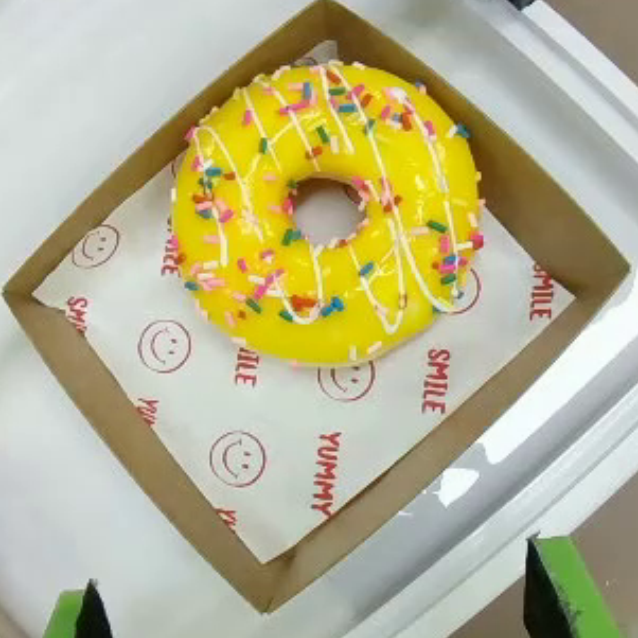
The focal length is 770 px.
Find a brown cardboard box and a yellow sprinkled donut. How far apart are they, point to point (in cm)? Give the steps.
Brown cardboard box: at (530, 206), depth ≈ 22.3 cm
Yellow sprinkled donut: at (329, 304), depth ≈ 21.3 cm
Difference in the image plane ≈ 7.0 cm
Depth difference = 22.3 − 21.3 = 1.0 cm
Straight-line distance = √(difference in the image plane² + depth difference²) = √(7.0² + 1.0²) = 7.1 cm
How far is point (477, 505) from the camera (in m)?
0.22
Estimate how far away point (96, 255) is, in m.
0.26
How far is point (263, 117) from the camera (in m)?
0.22
